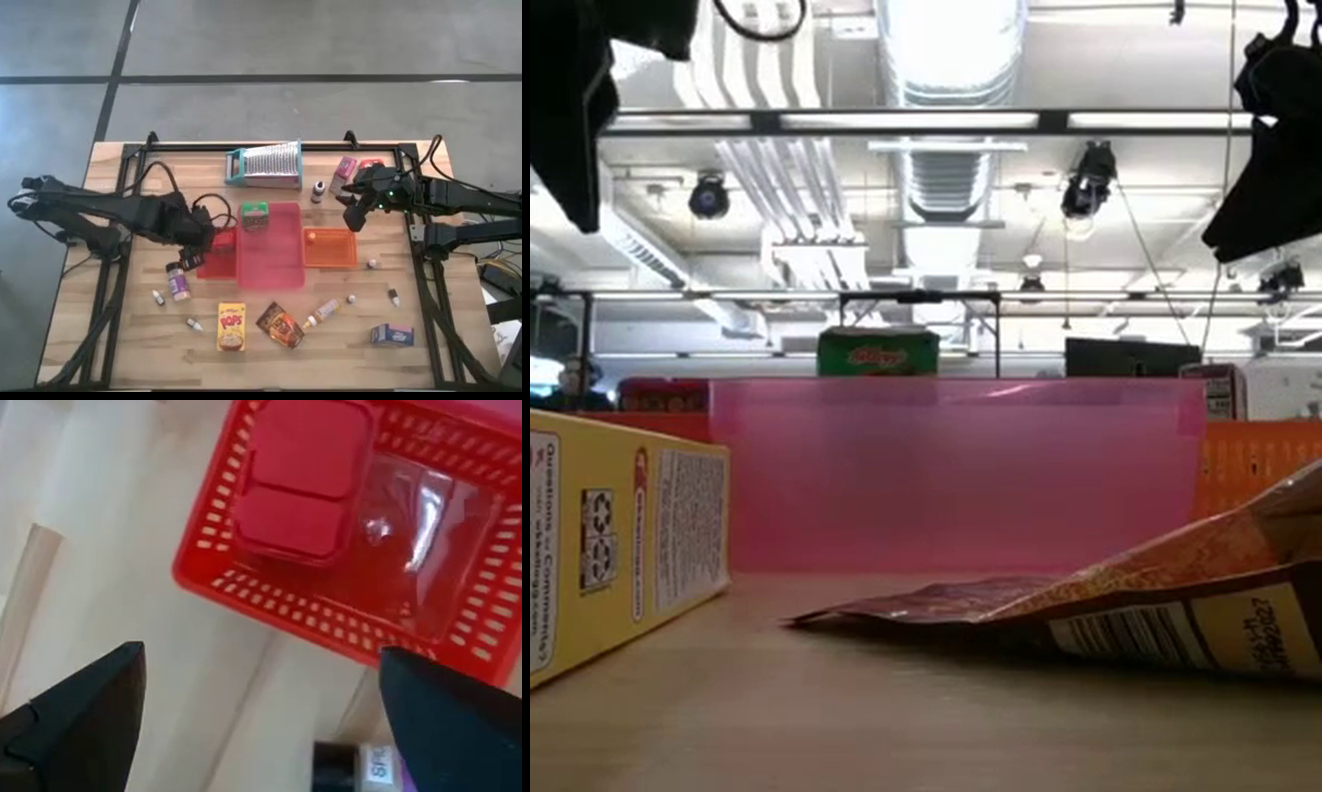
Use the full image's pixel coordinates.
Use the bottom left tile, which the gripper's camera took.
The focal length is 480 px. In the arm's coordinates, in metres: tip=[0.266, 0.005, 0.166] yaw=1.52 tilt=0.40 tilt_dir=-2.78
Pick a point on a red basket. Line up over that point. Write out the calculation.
Red basket: at (482, 591)
Spot straight below the gripper: (284, 627)
Offset right in the image ≈ 0.095 m
Offset up in the image ≈ 0.016 m
Image right, in the arm's axes = (cos(yaw), sin(yaw)) = (cos(1.52), sin(1.52)) = (0.051, 0.999)
Image up, in the arm's axes = (-sin(yaw), cos(yaw)) = (-0.999, 0.051)
Move = offset right × image right + offset up × image up = 0.095 × (0.051, 0.999) + 0.016 × (-0.999, 0.051) = (-0.011, 0.096) m
New position = tip + move = (0.266, 0.005) + (-0.011, 0.096) = (0.255, 0.101) m
Distance to move = √((-0.011)² + 0.096²) = 0.097 m
Lined up already (within 0.02 m)? 0.097 ≥ 0.02, so no
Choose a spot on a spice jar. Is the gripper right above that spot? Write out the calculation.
Spice jar: at (357, 786)
Spot straight below the gripper: (284, 627)
Offset right in the image ≈ 0.034 m
Offset up in the image ≈ -0.077 m
Image right, in the arm's axes = (cos(yaw), sin(yaw)) = (cos(1.52), sin(1.52)) = (0.051, 0.999)
Image up, in the arm's axes = (-sin(yaw), cos(yaw)) = (-0.999, 0.051)
Move = offset right × image right + offset up × image up = 0.034 × (0.051, 0.999) + (-0.077) × (-0.999, 0.051) = (0.079, 0.030) m
New position = tip + move = (0.266, 0.005) + (0.079, 0.030) = (0.345, 0.035) m
Distance to move = √(0.079² + 0.030²) = 0.085 m
Lined up (within 0.02 m)? 0.085 ≥ 0.02, so no
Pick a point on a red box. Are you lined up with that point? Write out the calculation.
Red box: at (297, 476)
Spot straight below the gripper: (284, 627)
Offset right in the image ≈ 0.007 m
Offset up in the image ≈ 0.060 m
Image right, in the arm's axes = (cos(yaw), sin(yaw)) = (cos(1.52), sin(1.52)) = (0.051, 0.999)
Image up, in the arm's axes = (-sin(yaw), cos(yaw)) = (-0.999, 0.051)
Move = offset right × image right + offset up × image up = 0.007 × (0.051, 0.999) + 0.060 × (-0.999, 0.051) = (-0.060, 0.010) m
New position = tip + move = (0.266, 0.005) + (-0.060, 0.010) = (0.206, 0.015) m
Distance to move = √((-0.060)² + 0.010²) = 0.061 m
Lined up (within 0.02 m)? 0.061 ≥ 0.02, so no
